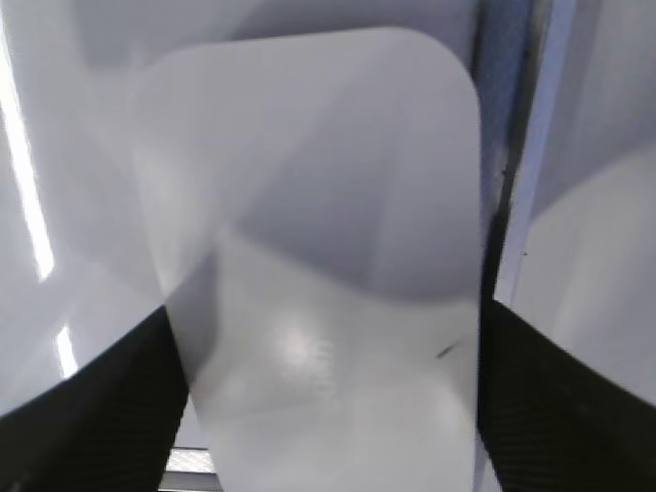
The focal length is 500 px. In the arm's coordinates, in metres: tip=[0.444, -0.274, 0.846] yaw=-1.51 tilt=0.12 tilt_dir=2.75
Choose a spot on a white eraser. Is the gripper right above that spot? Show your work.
White eraser: pixel (328, 277)
Spot straight below the gripper: (325, 332)
Gap right in the picture ≈ 0.001 m
Gap up in the picture ≈ 0.023 m
Picture right, in the arm's axes = (cos(yaw), sin(yaw)) = (cos(-1.51), sin(-1.51)) = (0.061, -0.998)
Picture up, in the arm's axes = (-sin(yaw), cos(yaw)) = (0.998, 0.061)
Move = gap right * picture right + gap up * picture up = 0.001 * (0.061, -0.998) + 0.023 * (0.998, 0.061) = (0.023, 0.000) m
New position = tip + move = (0.444, -0.274) + (0.023, 0.000) = (0.467, -0.274) m
Distance to move = sqrt(0.023^2 + 0.000^2) = 0.023 m
Lined up (within 0.02 m)? 0.023 >= 0.02, so no
